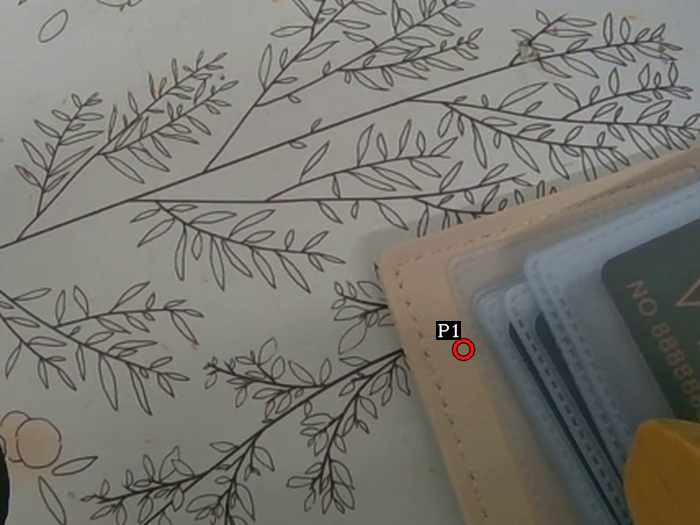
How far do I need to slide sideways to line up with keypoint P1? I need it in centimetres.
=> 2.7 cm right
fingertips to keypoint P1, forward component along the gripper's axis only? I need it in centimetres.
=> Approximately 2.3 cm
